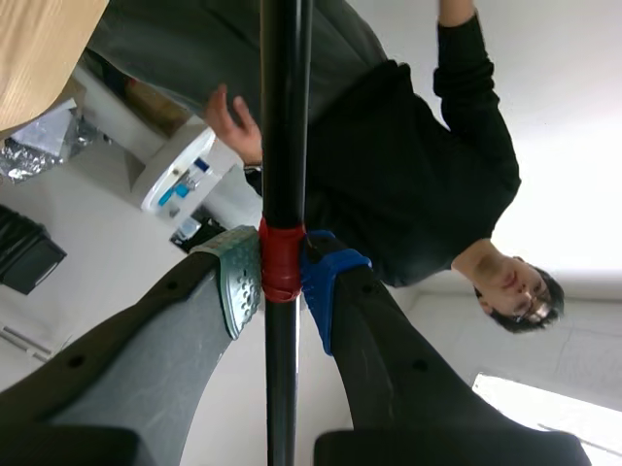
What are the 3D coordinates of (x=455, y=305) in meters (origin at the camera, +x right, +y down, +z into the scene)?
(0.876, 0.473, 2.406)

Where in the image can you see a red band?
(280,263)

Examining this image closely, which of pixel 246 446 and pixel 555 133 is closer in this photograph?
pixel 555 133

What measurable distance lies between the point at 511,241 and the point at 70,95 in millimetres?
2028

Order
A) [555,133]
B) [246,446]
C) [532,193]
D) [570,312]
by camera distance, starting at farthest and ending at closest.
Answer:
[246,446] > [570,312] > [532,193] > [555,133]

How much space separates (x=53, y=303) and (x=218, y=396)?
40.56 inches

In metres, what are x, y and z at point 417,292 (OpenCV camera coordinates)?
(0.733, 0.453, 2.786)

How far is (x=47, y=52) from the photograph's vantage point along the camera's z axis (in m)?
0.314

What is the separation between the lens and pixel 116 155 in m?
2.028

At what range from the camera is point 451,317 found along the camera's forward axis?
235.1 cm

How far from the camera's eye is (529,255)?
1.769 m

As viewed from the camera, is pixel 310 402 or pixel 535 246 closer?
pixel 535 246

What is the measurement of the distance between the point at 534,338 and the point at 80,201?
92.77 inches

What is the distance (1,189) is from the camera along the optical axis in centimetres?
178.6

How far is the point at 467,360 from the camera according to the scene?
6.624 ft

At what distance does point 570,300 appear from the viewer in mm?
1795

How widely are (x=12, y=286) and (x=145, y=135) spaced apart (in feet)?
2.916

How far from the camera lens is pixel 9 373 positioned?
173.1 centimetres
